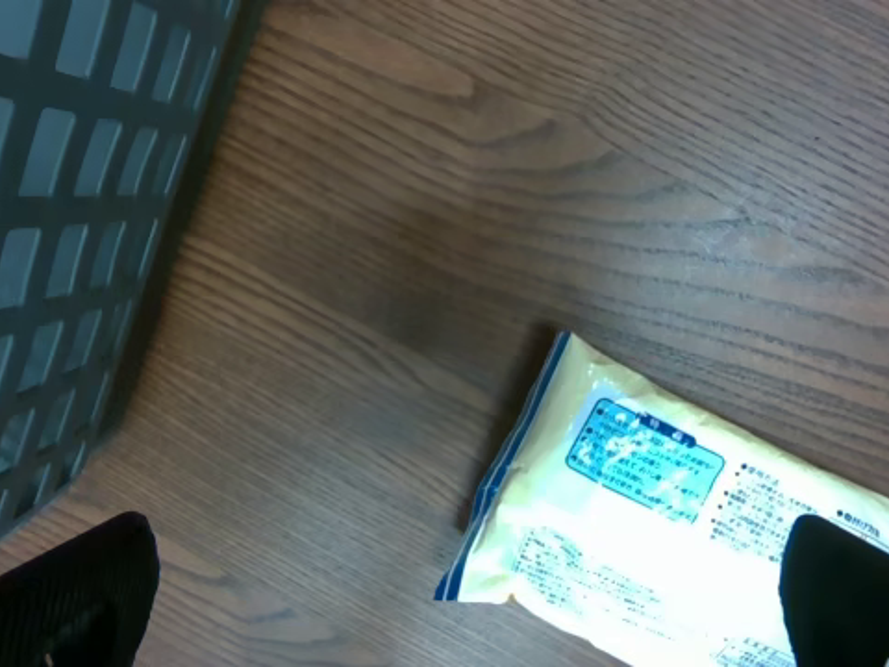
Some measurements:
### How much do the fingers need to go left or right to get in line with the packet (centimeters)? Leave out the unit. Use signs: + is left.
-7.9

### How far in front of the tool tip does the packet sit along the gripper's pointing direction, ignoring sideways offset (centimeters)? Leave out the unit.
13.4

